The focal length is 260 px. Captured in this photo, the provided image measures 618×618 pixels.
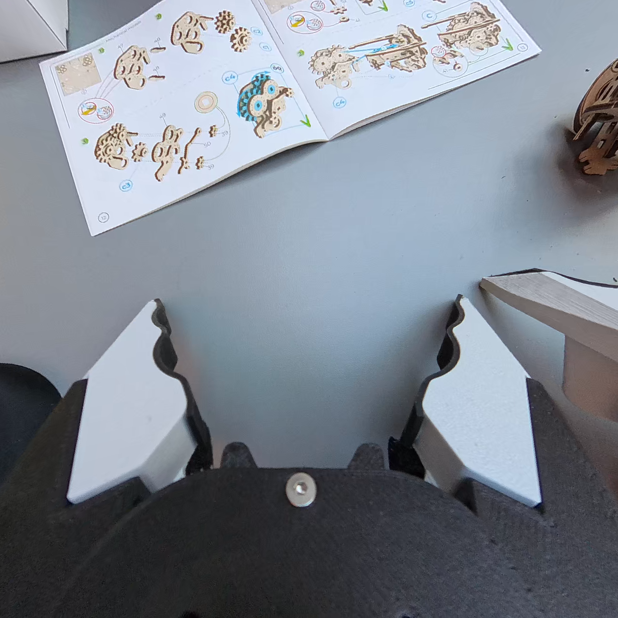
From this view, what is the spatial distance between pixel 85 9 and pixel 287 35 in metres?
0.150

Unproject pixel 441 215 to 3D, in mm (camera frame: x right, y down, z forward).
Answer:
(77, -54, 150)

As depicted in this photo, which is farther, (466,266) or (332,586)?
(466,266)

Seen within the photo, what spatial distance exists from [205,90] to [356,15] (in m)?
0.118

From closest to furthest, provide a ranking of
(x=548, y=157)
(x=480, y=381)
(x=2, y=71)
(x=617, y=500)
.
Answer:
(x=480, y=381), (x=617, y=500), (x=548, y=157), (x=2, y=71)

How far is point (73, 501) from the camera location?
0.052 metres

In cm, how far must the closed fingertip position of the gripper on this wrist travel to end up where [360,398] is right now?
6.9

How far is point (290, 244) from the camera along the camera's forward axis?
0.149m

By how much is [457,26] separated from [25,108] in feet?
0.961

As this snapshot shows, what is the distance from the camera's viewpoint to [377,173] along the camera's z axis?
0.513ft

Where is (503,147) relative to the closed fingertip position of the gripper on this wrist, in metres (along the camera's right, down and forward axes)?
(0.119, -0.084, 0.005)

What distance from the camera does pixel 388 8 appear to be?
0.590ft

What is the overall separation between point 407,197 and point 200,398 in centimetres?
16.1

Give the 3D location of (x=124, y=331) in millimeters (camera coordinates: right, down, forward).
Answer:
(-69, 8, 98)

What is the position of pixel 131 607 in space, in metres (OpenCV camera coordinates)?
(-0.026, 0.043, 0.038)

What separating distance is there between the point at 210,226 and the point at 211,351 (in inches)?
2.84

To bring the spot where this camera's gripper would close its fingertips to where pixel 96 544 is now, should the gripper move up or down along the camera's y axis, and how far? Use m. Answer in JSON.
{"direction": "down", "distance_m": 0.056}

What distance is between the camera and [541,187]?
0.152 m

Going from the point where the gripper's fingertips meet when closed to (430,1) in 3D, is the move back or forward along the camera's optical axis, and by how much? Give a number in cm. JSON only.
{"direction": "forward", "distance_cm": 2.8}

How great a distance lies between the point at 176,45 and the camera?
0.169 m

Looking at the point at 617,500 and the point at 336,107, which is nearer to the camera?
the point at 617,500

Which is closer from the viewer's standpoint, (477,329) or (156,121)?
(477,329)

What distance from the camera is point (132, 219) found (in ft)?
0.501

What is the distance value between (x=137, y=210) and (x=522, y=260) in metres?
0.222

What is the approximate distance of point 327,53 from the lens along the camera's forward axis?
17.1 centimetres

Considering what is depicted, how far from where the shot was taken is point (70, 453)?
0.198 ft

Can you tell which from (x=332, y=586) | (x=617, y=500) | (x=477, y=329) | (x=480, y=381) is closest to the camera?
(x=332, y=586)
